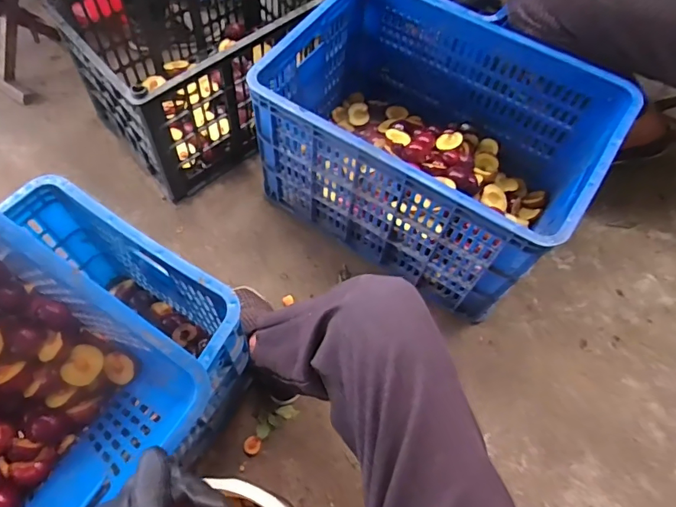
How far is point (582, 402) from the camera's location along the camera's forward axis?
0.864 meters

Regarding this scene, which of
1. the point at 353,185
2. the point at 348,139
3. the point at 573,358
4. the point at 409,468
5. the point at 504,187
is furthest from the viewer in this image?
the point at 504,187

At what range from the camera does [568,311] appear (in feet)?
3.099

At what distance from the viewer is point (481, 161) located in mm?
995

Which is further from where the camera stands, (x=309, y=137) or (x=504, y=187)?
(x=504, y=187)

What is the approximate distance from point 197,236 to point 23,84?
0.610m

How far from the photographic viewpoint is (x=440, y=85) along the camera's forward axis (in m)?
1.017

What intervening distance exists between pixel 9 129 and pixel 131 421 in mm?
899

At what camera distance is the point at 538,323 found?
3.068ft

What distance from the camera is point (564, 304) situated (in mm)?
952

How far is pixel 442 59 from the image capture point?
0.971 m

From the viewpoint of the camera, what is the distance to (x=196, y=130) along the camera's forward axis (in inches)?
36.37

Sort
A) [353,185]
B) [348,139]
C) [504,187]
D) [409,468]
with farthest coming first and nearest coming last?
1. [504,187]
2. [353,185]
3. [348,139]
4. [409,468]

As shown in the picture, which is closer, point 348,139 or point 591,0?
point 348,139

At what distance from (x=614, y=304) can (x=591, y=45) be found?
0.479m

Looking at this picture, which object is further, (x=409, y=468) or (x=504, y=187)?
(x=504, y=187)

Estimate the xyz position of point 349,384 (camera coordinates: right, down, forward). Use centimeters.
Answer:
(1.0, 12.5, 44.9)

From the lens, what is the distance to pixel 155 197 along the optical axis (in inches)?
40.39

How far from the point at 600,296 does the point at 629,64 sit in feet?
1.412

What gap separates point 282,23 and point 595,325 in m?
0.809

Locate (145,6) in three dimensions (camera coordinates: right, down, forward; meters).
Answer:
(-0.422, -0.540, 1.024)

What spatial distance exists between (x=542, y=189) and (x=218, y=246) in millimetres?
715

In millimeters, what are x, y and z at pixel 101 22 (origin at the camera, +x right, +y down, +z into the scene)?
(-486, -475, 955)
